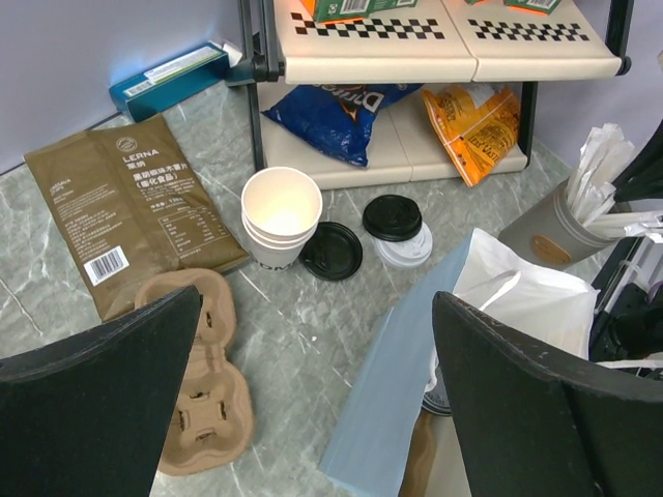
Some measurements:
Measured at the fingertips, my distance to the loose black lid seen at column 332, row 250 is 43.5 cm.
